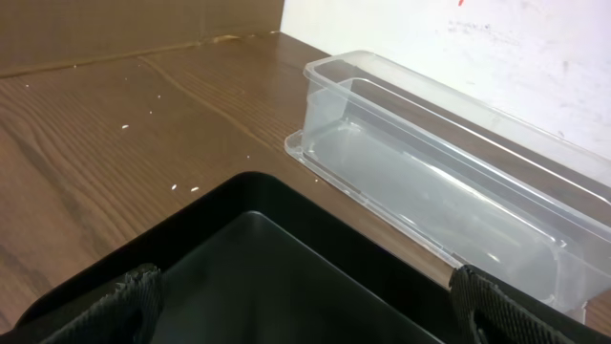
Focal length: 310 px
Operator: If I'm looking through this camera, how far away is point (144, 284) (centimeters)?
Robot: Approx. 8.3cm
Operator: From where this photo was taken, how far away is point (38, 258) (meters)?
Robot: Approx. 0.215m
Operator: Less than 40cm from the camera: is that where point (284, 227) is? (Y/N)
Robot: Y
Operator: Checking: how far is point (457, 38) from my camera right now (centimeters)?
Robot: Approx. 49.4cm
